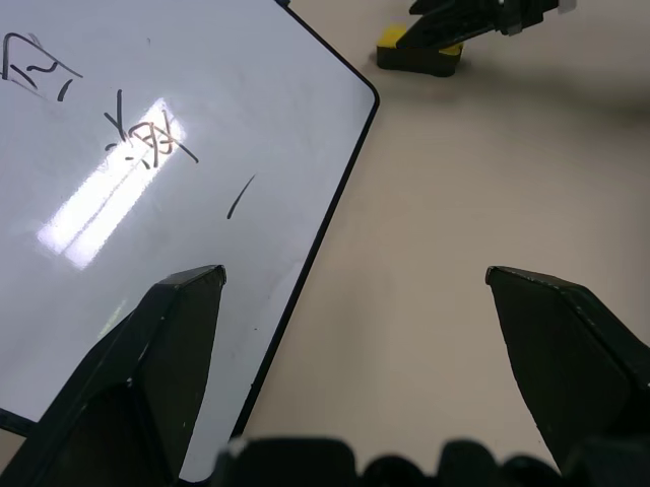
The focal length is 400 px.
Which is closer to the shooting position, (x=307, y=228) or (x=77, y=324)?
(x=77, y=324)

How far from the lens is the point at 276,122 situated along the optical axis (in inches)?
8.74

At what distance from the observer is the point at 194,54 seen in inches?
8.35

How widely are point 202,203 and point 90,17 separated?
0.350ft

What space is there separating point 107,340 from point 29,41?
174 millimetres

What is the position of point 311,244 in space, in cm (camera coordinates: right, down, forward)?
(-0.8, 0.0, 20.9)

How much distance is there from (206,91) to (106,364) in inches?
7.11

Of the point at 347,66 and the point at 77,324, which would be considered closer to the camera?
the point at 77,324

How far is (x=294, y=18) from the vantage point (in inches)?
10.37

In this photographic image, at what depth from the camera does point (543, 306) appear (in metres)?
0.08

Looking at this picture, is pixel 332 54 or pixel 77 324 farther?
pixel 332 54

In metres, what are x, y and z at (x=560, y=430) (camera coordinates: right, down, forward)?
(0.043, 0.035, 0.073)

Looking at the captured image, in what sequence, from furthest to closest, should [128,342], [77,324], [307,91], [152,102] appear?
[307,91], [152,102], [77,324], [128,342]

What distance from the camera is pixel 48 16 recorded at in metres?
0.18

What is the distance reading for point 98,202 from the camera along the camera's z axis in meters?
0.16

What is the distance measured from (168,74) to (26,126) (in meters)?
0.07

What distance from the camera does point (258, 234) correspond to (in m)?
0.19

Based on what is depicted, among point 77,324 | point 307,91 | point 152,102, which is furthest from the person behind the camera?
point 307,91

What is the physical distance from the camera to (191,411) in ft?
0.25

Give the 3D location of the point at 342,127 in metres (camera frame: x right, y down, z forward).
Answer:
(0.010, -0.073, 0.248)

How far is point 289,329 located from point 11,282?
0.11 meters

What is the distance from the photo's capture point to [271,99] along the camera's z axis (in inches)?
8.94

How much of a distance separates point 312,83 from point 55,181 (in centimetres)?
15.4
